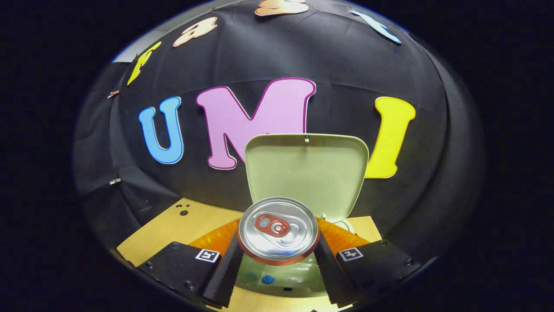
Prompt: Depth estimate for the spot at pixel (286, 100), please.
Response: That's 12.6 inches.

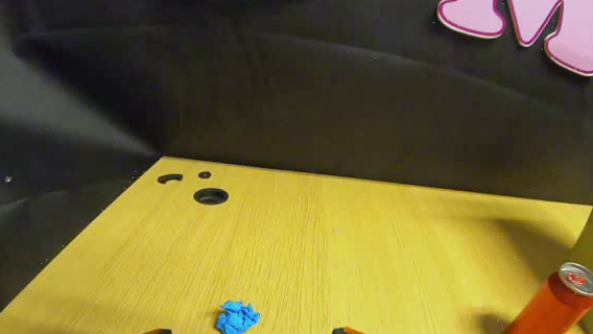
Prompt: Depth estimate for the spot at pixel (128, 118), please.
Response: That's 21.6 inches.

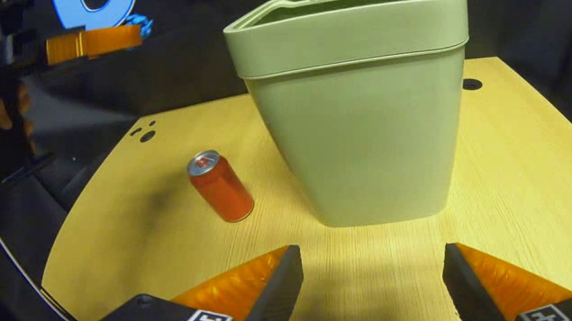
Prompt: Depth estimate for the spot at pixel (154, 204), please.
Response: That's 21.1 inches.

